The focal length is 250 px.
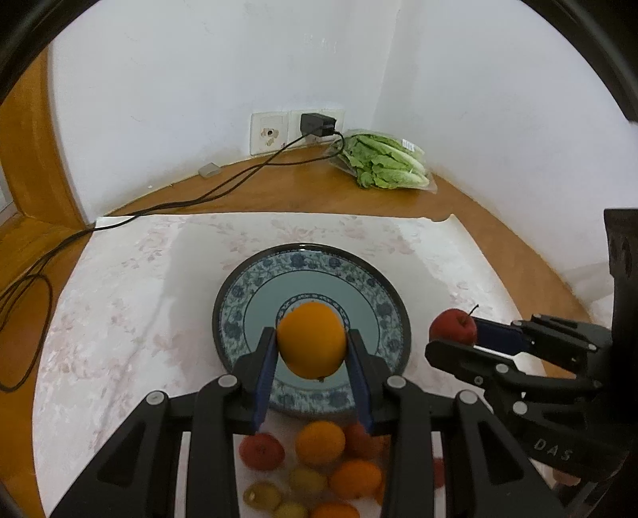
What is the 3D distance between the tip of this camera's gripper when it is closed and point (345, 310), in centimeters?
10.6

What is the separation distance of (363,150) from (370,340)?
1.214ft

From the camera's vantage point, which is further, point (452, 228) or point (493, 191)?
point (493, 191)

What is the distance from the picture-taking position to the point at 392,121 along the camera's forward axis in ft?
1.89

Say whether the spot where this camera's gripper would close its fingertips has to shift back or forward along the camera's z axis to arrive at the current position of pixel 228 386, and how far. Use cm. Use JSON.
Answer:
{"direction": "back", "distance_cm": 5.7}

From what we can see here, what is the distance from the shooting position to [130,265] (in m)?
0.23

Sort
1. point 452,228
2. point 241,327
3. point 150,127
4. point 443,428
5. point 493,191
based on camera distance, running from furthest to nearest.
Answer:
1. point 493,191
2. point 452,228
3. point 150,127
4. point 241,327
5. point 443,428

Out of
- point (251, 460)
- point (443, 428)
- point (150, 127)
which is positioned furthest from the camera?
point (150, 127)

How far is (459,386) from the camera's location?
0.630 feet

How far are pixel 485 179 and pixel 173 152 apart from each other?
2.262ft

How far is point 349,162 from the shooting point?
419 millimetres

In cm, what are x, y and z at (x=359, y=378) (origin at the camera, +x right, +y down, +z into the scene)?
(1.9, 4.0, 8.5)

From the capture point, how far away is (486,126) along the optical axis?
39.7 centimetres

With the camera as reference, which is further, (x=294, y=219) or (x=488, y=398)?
(x=294, y=219)

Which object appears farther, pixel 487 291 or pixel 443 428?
pixel 487 291

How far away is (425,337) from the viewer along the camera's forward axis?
22.7 centimetres

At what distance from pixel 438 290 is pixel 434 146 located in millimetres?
480

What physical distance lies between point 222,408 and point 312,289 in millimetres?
182

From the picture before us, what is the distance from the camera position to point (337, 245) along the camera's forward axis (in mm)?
300

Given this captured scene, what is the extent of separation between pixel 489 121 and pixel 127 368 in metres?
0.78

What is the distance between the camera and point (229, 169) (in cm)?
40.5

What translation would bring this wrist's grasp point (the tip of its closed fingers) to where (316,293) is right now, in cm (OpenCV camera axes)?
(0.8, -1.4, 10.8)

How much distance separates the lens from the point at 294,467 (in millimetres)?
127

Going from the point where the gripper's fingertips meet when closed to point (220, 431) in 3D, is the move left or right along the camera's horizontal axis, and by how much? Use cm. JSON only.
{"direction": "left", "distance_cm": 2.4}

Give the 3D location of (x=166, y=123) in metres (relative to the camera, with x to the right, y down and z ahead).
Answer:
(-0.219, -0.230, 0.278)

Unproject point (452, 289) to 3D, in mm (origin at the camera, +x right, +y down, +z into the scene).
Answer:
(184, 22, 275)

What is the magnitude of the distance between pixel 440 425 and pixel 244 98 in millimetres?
483
